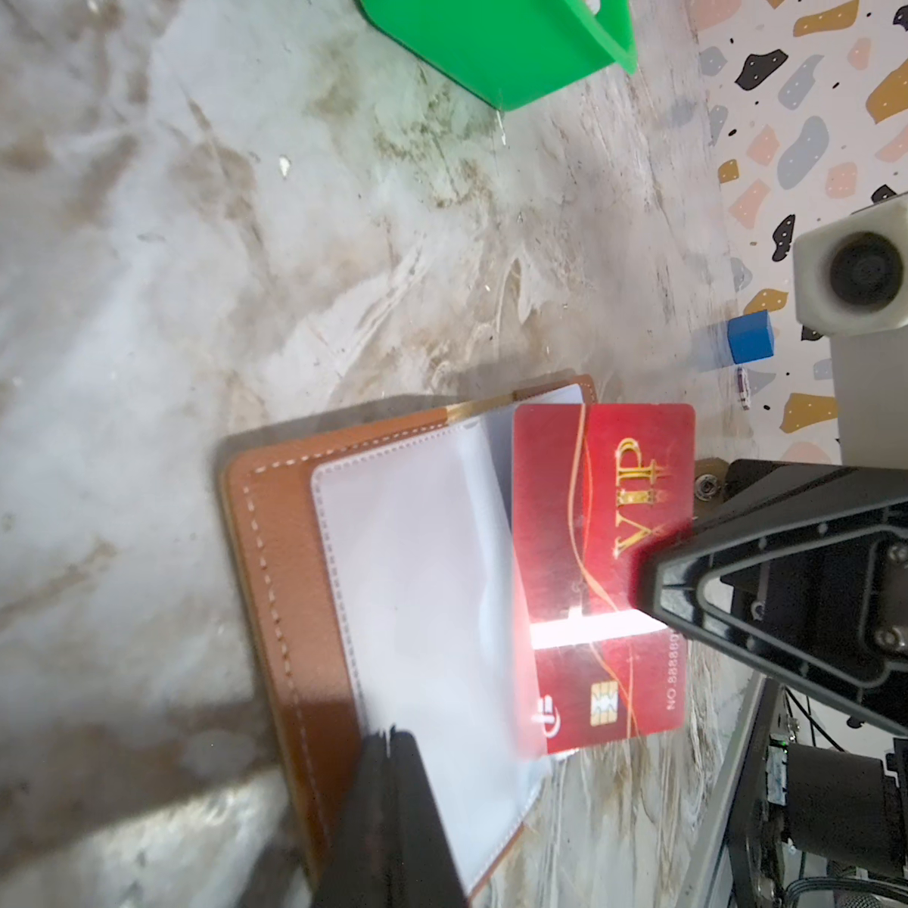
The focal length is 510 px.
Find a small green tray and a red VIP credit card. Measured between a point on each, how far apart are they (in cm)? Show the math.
Small green tray: at (514, 48), depth ≈ 14.3 cm
Red VIP credit card: at (600, 458), depth ≈ 13.0 cm
Offset across the image ≈ 11.0 cm
Depth offset = 14.3 - 13.0 = 1.3 cm
Straight-line distance = sqrt(offset across the image^2 + depth offset^2) = sqrt(11.0^2 + 1.3^2) = 11.1 cm
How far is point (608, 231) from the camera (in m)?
0.251
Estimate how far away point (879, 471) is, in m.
0.145
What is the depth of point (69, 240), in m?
0.074
